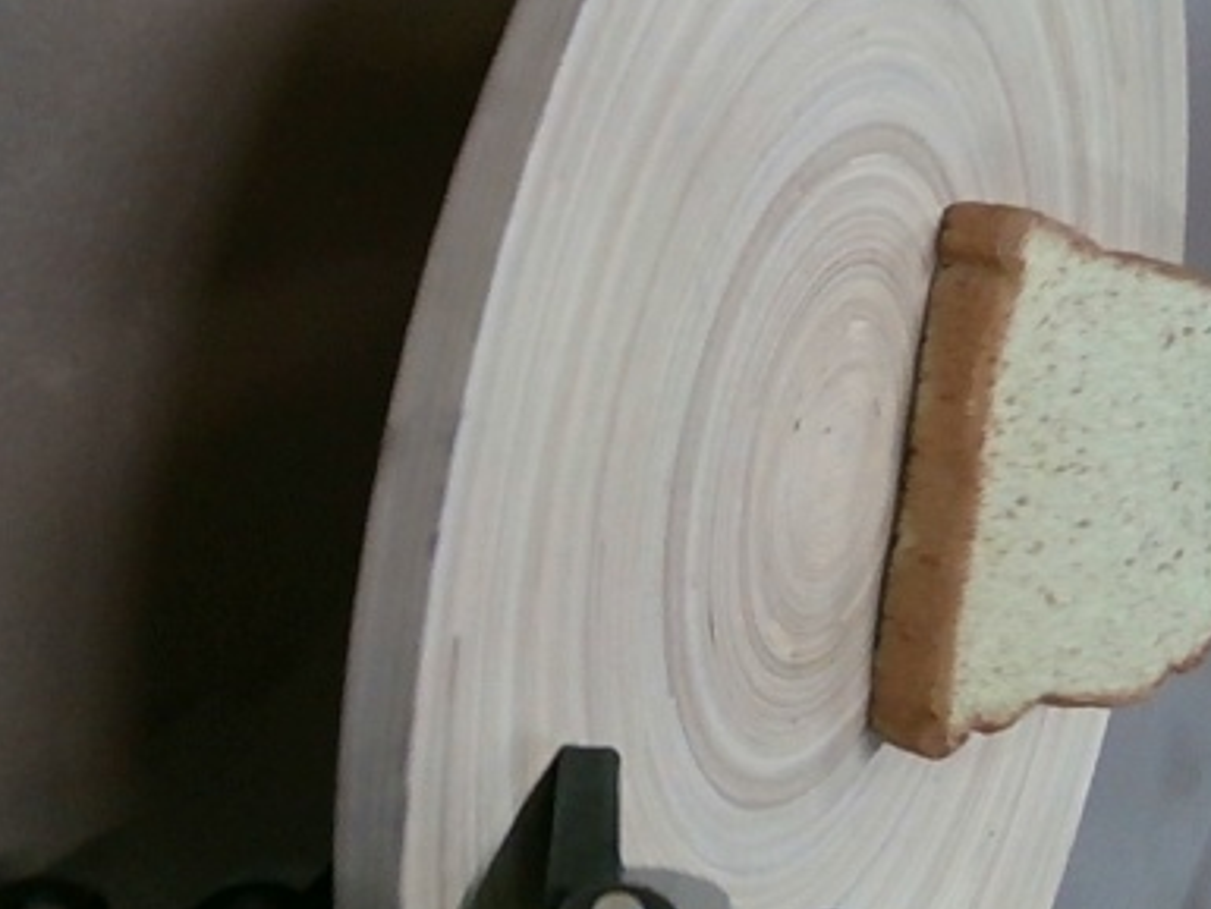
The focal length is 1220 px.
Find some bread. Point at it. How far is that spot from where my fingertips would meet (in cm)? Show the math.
Where the fingertips would meet: at (512, 817), depth ~ 16.4 cm
Bread: at (1086, 438), depth ~ 27.1 cm
Forward = object depth - fingertip depth = 27.1 - 16.4 = 10.7 cm
Right of the fingertips ~ 12.1 cm
Down from the fingertips ~ -4.4 cm
Straight-line distance = sqrt(forward**2 + right**2 + down**2) = sqrt(10.7**2 + 12.1**2 + (-4.4)**2) = 16.7 cm
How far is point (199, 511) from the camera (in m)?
0.132
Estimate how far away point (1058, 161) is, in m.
0.279
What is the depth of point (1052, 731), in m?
0.323
